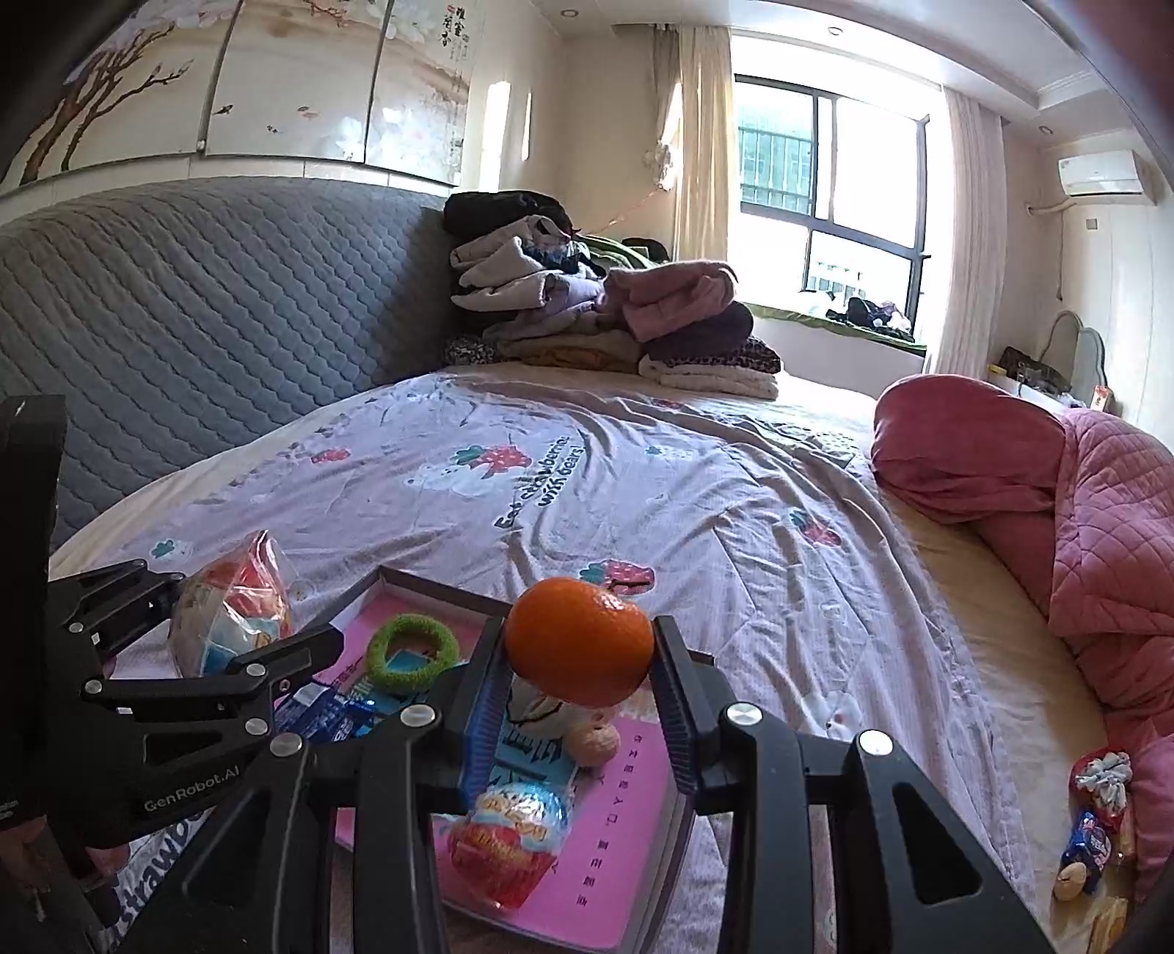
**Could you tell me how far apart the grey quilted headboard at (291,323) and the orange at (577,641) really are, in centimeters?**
~103.1 cm

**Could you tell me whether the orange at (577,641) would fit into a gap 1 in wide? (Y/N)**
N

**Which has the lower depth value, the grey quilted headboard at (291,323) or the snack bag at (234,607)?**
the snack bag

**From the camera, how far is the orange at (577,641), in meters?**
~0.099 m

